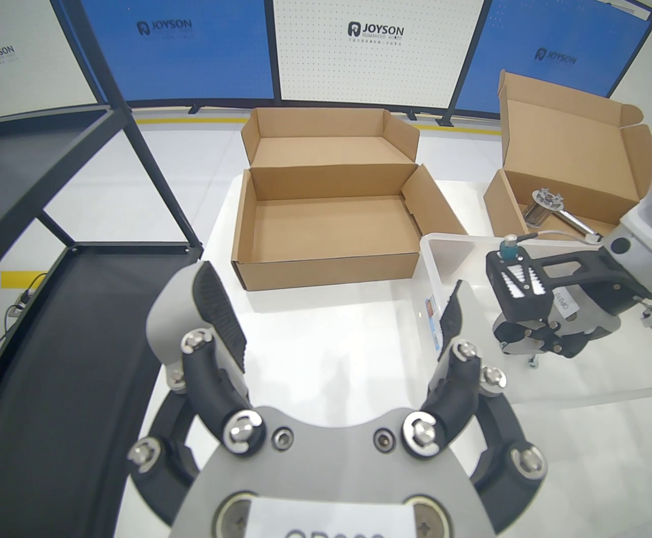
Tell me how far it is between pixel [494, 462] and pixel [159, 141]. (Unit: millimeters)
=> Roughly 2333 mm.
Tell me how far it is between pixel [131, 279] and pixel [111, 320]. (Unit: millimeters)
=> Roughly 109 mm.
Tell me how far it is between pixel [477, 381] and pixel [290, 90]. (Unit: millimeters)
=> Roughly 2155 mm.
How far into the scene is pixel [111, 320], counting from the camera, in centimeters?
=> Pixel [111, 320] sits about 50.0 cm away.
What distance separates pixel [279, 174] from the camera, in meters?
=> That's 0.423 m.
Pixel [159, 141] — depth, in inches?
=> Looks like 68.8 in.
